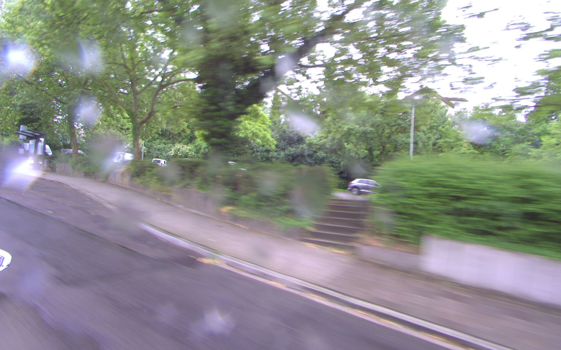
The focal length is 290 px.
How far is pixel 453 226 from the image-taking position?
18.4 ft

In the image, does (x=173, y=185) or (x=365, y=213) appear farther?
(x=173, y=185)

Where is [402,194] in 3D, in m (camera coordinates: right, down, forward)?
(2.47, 0.23, 5.89)

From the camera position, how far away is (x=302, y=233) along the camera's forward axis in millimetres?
7237

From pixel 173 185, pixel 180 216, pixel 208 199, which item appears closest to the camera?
pixel 180 216

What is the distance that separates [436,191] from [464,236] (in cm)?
94

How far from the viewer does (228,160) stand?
10.5 metres

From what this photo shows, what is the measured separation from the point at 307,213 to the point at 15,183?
13.9m

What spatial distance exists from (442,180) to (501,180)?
94 centimetres

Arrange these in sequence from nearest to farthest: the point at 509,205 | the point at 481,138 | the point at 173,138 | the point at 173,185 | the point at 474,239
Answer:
the point at 509,205
the point at 474,239
the point at 173,185
the point at 481,138
the point at 173,138

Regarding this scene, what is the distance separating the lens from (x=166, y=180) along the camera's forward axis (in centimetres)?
1283

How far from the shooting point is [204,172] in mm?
10062

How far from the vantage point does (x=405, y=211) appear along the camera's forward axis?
6.14m

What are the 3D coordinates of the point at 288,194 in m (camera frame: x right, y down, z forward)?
(0.17, 0.30, 7.70)

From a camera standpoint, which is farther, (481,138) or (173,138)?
(173,138)

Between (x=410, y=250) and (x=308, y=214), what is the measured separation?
9.69ft

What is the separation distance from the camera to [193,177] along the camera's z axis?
10373 mm

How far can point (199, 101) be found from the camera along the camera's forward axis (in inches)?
371

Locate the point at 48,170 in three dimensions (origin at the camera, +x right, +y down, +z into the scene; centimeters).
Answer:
(-1817, -93, 2242)

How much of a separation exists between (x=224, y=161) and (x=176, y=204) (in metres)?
2.32

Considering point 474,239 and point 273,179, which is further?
point 273,179

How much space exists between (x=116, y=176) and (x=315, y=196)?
41.6 ft

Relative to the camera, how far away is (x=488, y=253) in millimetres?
5104
